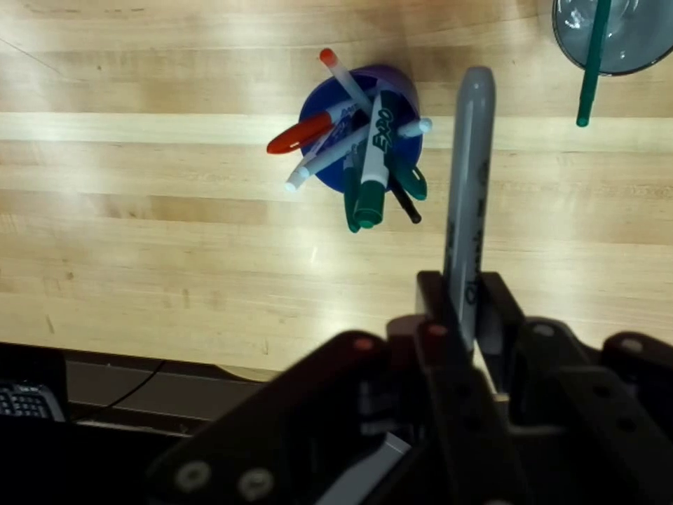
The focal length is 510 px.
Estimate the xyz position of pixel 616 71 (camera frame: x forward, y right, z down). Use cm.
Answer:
(28.0, 15.7, -10.2)

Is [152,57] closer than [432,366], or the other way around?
[432,366]

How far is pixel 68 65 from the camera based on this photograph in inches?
17.53

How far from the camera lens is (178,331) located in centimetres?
58.4

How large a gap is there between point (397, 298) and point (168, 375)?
4.394 feet

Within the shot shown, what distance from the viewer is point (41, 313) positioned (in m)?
0.619

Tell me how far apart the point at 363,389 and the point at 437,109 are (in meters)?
0.332

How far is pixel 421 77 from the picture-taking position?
0.394 meters

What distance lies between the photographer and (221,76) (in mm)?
420

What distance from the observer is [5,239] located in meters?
0.565

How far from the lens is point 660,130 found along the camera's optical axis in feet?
1.218

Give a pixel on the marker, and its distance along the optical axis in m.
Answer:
(471,182), 0.151 m

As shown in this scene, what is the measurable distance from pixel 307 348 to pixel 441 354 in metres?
0.448

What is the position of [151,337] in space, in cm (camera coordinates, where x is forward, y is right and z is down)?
(59.9, -20.9, 9.6)

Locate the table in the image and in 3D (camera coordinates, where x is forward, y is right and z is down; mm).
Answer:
(130, 266), at (547, -213, 15)

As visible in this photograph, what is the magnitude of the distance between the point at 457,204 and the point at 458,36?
0.270 m

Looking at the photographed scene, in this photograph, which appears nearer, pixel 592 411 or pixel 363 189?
pixel 592 411

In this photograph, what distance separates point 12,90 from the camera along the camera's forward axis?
1.538 feet

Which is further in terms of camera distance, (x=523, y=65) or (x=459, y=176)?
(x=523, y=65)
